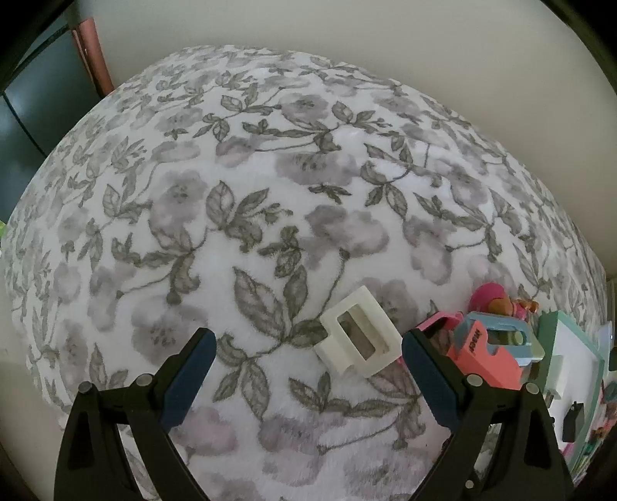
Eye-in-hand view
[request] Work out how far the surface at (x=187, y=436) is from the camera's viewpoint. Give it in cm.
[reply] 12.6 centimetres.
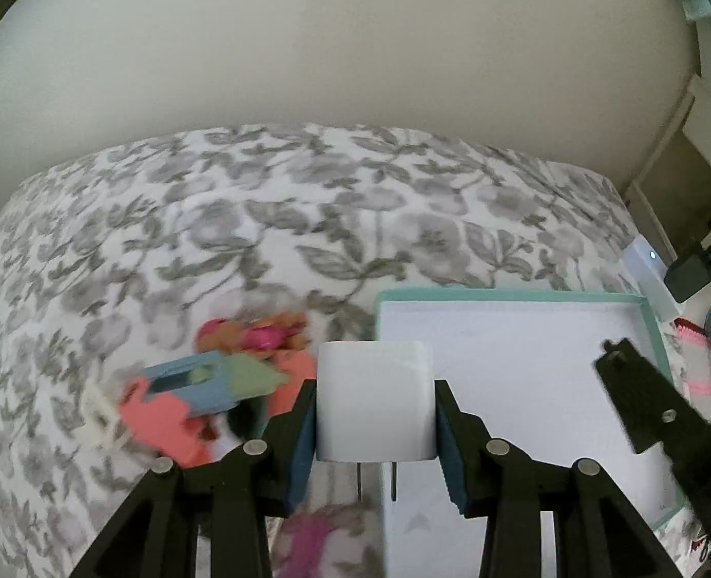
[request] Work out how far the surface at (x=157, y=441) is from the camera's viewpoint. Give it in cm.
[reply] 13.1 centimetres.
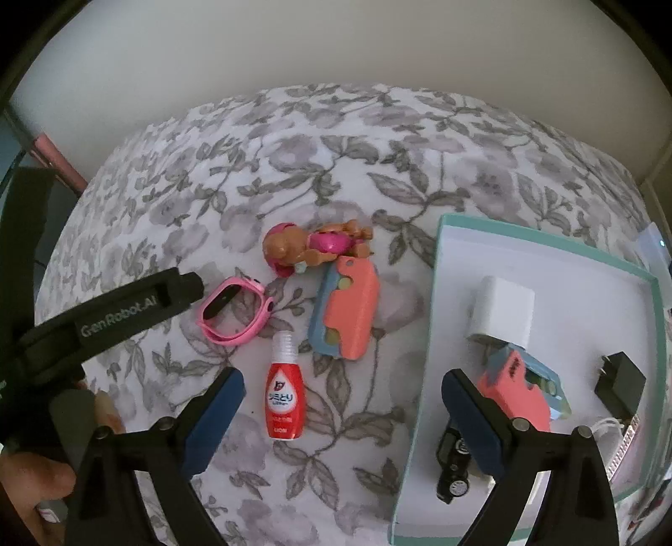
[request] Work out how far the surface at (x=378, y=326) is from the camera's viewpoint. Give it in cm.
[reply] 18.2 centimetres.
